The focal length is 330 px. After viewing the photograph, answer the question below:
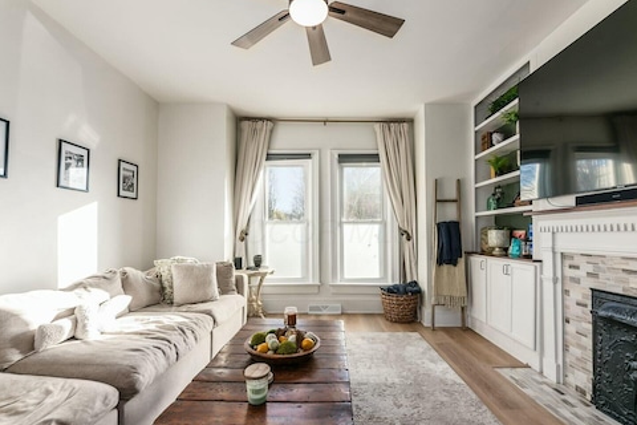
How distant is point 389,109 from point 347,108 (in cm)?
57

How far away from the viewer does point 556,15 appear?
252 cm

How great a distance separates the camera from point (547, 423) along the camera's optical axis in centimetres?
192

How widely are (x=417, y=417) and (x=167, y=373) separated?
1616 millimetres

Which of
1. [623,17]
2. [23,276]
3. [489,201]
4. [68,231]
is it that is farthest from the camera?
[489,201]

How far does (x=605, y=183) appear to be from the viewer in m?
2.01

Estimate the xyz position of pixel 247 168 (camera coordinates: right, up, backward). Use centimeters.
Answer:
(-98, 60, -469)

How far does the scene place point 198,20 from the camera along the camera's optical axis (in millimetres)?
2661

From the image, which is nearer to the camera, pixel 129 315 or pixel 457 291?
pixel 129 315

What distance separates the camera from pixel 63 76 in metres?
2.81

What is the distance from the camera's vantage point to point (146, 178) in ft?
13.5

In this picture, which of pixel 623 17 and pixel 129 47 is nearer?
pixel 623 17

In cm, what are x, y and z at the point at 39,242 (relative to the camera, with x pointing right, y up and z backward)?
(-207, -23, -253)

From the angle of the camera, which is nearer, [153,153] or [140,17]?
[140,17]

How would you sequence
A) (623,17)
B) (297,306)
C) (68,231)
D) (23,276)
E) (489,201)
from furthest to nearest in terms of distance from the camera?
(297,306), (489,201), (68,231), (23,276), (623,17)

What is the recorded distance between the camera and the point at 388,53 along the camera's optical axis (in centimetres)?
308

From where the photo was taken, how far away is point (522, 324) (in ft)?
9.37

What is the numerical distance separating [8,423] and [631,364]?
3.08 m

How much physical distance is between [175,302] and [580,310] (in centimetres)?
337

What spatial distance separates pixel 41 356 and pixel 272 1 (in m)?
2.55

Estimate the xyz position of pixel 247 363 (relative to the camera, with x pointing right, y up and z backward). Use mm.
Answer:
(-392, -844, -1817)

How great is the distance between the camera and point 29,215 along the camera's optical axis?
247 cm

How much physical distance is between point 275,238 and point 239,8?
2985 mm
